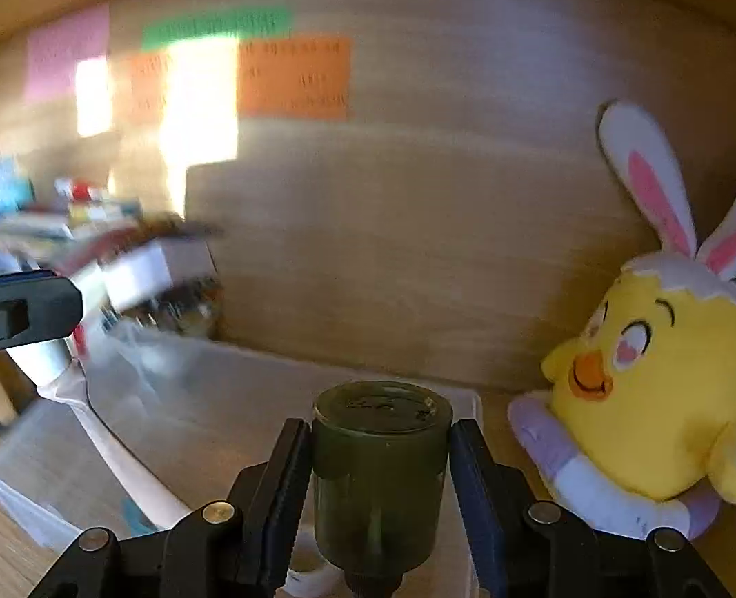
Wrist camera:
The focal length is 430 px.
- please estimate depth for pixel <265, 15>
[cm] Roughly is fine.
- Around 26cm.
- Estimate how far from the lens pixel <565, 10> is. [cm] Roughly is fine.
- It's about 22cm away.
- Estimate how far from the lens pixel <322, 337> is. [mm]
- Its depth is about 380mm.
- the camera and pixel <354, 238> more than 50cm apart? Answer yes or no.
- no
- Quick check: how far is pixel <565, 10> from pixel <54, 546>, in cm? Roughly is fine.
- ~48cm
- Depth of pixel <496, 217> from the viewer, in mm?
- 300mm.
